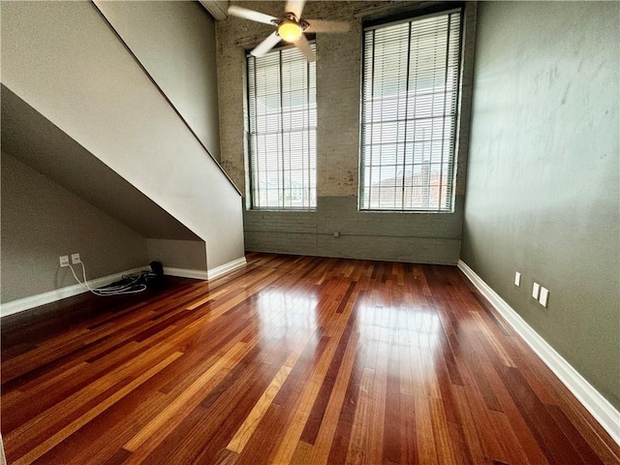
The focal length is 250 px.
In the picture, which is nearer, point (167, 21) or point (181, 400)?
point (181, 400)

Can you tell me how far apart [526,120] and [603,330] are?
1.66m

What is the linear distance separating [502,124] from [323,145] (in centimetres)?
256

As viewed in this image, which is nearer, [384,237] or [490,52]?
[490,52]

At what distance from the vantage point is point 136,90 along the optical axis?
210cm

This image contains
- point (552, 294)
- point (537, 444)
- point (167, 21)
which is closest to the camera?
point (537, 444)

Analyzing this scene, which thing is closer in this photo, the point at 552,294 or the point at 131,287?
the point at 552,294

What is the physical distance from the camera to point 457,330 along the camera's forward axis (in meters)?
2.01

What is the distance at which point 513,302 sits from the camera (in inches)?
84.1

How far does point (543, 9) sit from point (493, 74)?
1020 millimetres

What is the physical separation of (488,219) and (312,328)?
2314mm

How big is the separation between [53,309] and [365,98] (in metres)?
4.85

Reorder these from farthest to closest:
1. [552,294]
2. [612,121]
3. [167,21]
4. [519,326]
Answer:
1. [167,21]
2. [519,326]
3. [552,294]
4. [612,121]

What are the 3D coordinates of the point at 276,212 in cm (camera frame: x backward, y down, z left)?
(-483, -38, 64)

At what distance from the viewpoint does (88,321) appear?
2.18 m

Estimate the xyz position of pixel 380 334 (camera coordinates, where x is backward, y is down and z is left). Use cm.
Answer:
(-195, 80, -55)

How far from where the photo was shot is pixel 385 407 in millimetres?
1264

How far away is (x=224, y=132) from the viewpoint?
5.09 m

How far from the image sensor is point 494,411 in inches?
48.7

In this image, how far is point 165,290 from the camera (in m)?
2.92

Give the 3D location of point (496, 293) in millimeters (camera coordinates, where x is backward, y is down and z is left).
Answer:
(-2480, 599, -1844)

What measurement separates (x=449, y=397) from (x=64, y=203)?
374 centimetres

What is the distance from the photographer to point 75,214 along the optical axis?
2.71m
